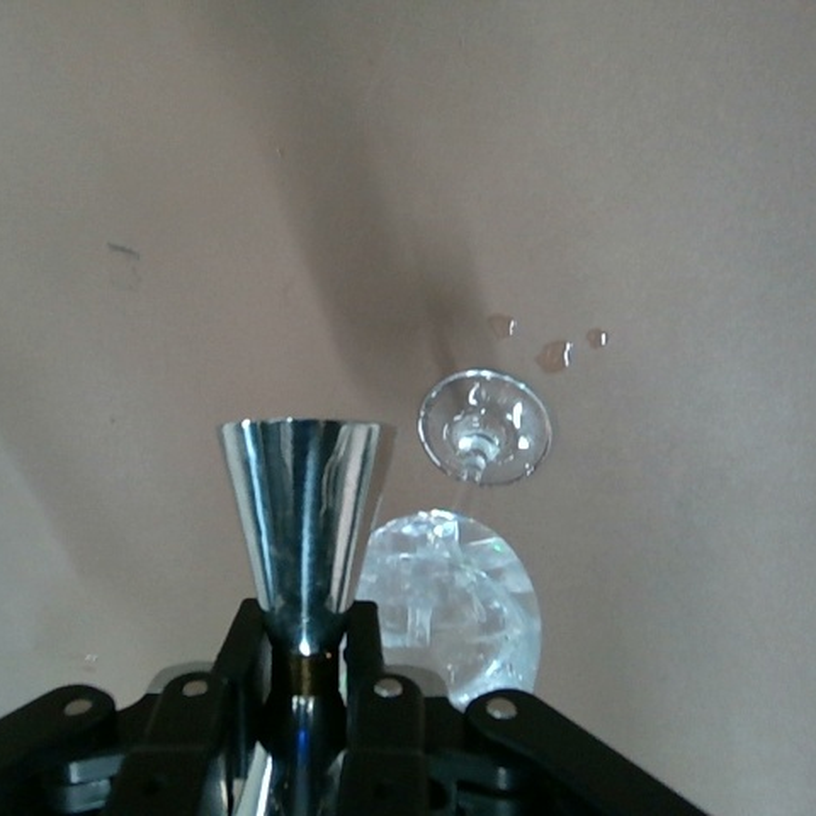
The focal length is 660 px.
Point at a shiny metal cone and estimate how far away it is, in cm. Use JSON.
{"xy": [306, 476], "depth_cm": 13.0}
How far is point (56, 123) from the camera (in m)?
0.339
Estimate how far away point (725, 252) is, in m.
0.274
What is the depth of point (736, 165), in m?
0.257
